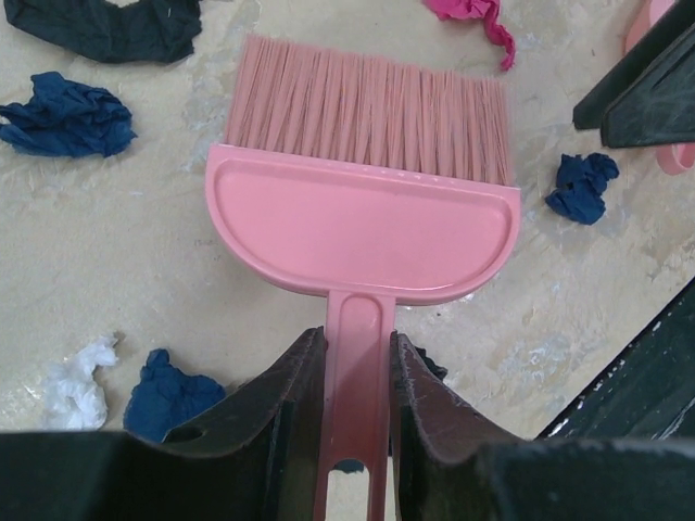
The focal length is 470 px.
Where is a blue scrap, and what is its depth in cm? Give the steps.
Location: (72, 124)
Opposite edges: (61, 155), (64, 78)
Apparent size = √((64 − 61)² + (155 − 78)²) = 77 px
Actual size ≈ 3.8 cm
Distance = focal length × actual size ÷ apparent size = 470 × 3.8 ÷ 77 = 23.2 cm
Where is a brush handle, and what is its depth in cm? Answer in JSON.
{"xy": [359, 314], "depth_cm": 15.3}
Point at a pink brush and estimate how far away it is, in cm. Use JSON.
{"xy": [376, 236], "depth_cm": 16.6}
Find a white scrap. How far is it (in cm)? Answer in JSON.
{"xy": [75, 401], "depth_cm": 22.8}
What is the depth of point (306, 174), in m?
0.166
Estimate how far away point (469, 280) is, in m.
0.166
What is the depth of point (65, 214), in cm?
24.3
